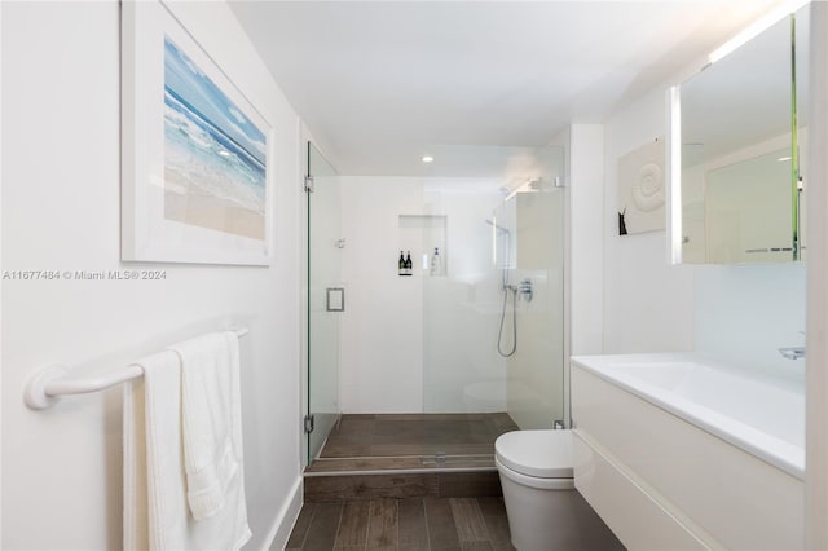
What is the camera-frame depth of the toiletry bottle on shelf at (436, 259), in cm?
262.1
